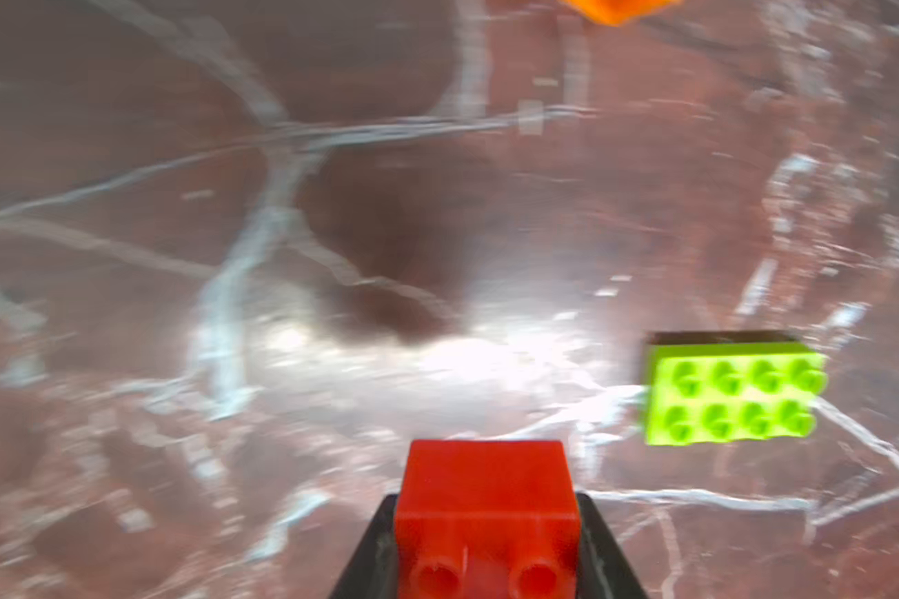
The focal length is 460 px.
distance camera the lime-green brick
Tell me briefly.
The lime-green brick has a depth from the camera of 0.163 metres.
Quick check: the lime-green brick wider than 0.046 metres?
No
